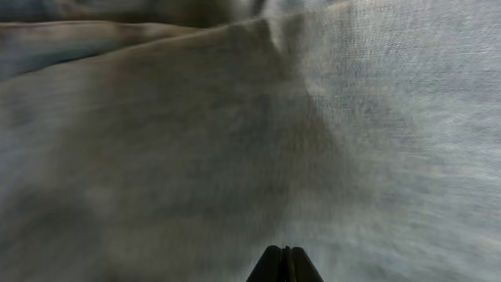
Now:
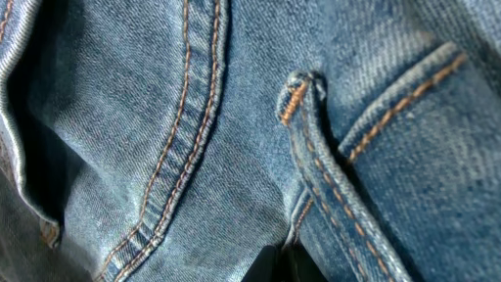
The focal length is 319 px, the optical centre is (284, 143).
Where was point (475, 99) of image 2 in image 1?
out of view
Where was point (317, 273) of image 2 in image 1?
on the gripper
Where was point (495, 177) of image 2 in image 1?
out of view
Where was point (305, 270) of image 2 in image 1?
on the gripper
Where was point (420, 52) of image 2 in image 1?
out of view
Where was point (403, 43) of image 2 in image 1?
out of view
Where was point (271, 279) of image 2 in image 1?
on the gripper
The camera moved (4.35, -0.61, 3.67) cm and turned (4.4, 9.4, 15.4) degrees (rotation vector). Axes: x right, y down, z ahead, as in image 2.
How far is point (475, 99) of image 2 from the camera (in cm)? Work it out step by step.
In image 1: out of view, so can't triangulate
Depth by eye ~ 5.2 cm
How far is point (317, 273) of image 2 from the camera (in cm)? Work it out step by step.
In image 1: it moves with the camera, so can't triangulate
Depth by eye ~ 7.2 cm
